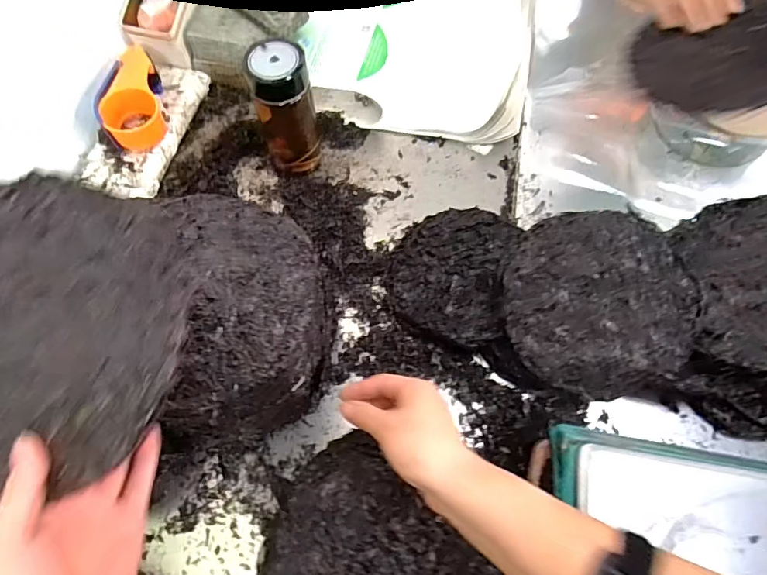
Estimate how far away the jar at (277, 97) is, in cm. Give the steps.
Endpoints: (269, 39), (296, 173)
Real span ≈ 18.5 cm
Span in the image = √((296 − 269)² + (173 − 39)²) = 137 px
Focal length ≈ 470 px
Distance from the camera = focal length × real span / span in the image = 470 × 18.5 / 137 = 63.5 cm
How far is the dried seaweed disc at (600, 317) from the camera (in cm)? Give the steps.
Endpoints: (501, 305), (698, 305)
Real span ≈ 22.2 cm
Span in the image = 698 − 501 = 197 px
Distance from the camera = focal length × real span / span in the image = 470 × 22.2 / 197 = 53.0 cm
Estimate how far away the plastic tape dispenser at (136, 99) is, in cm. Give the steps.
Endpoints: (129, 46), (148, 152)
Real span ≈ 15.7 cm
Span in the image = √((148 − 129)² + (152 − 46)²) = 108 px
Distance from the camera = focal length × real span / span in the image = 470 × 15.7 / 108 = 68.3 cm
